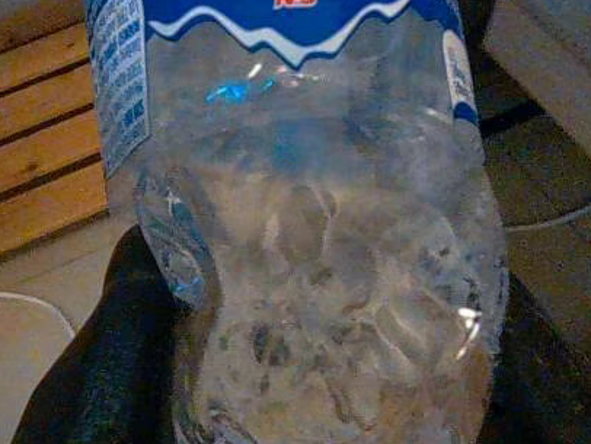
Query: Tell me the distance from the viewpoint to the point at (313, 76).
Result: 65 mm
Query: is the point at (339, 69) behind the point at (40, 157) depth-wise
Result: nope
Query: Figure out whether the point at (32, 168) or the point at (492, 12) is nearer the camera.
Result: the point at (492, 12)
Query: How far does the point at (484, 425) lie from the point of view of this shot?
Result: 68 mm
